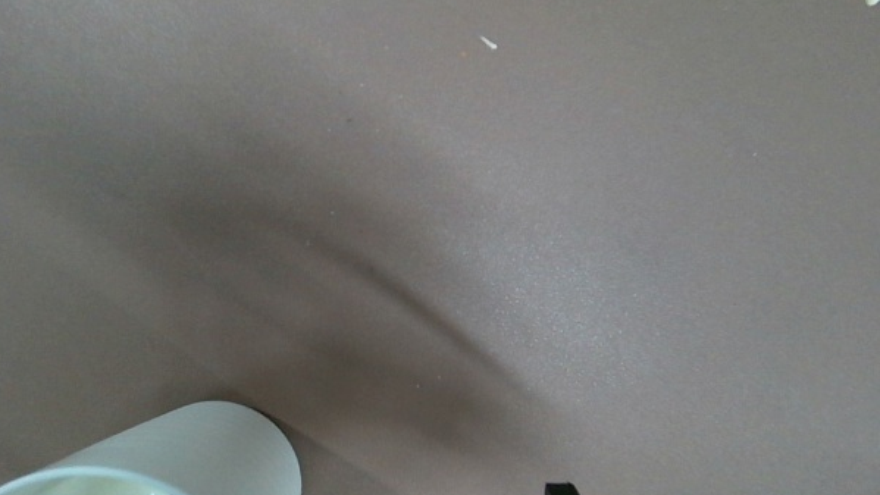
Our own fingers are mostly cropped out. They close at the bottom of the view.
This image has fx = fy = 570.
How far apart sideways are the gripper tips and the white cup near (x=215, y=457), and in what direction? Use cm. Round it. left: 4
